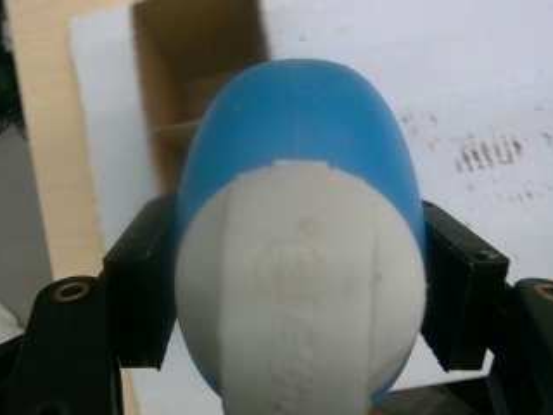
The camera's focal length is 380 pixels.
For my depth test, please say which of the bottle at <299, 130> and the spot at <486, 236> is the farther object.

The spot at <486, 236>

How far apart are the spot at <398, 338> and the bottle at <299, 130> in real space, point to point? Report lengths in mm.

41 millimetres

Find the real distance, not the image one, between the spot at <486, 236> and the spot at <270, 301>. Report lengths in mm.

435 millimetres

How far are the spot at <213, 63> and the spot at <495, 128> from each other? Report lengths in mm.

317 millimetres

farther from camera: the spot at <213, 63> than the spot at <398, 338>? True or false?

True

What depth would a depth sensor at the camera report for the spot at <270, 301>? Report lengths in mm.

56 millimetres

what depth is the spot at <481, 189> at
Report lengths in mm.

426 millimetres

